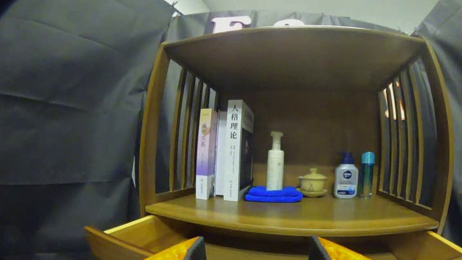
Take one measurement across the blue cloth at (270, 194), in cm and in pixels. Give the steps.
Actual size ≈ 12.7 cm
Endpoints: (246, 194), (301, 194)
Apparent size = 301 - 246 = 55 px
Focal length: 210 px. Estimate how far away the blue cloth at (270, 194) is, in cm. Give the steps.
Depth = focal length * actual size / apparent size = 210 * 12.7 / 55 = 48.5 cm
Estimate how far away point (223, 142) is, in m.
0.504
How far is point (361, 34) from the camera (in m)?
0.295
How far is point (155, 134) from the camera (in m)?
0.372
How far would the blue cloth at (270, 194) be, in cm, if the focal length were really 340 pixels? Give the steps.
Depth = focal length * actual size / apparent size = 340 * 12.7 / 55 = 78.5 cm
